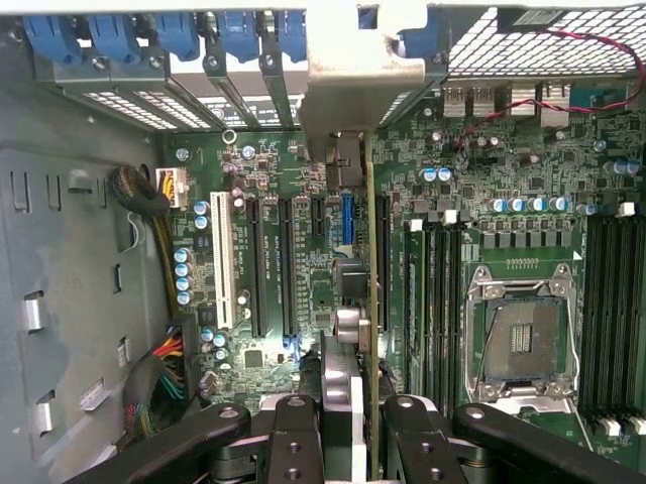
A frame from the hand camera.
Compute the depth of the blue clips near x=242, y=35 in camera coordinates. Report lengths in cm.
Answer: ~12.9 centimeters
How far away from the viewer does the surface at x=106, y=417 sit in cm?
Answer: ~18.4 centimeters
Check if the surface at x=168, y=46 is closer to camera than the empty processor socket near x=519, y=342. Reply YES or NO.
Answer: YES
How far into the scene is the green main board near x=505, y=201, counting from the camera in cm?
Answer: ~25.6 centimeters
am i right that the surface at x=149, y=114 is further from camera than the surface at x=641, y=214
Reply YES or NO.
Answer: NO
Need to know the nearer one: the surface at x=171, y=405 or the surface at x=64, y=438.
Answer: the surface at x=64, y=438
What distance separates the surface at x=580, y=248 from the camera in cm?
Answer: ~26.5 centimeters
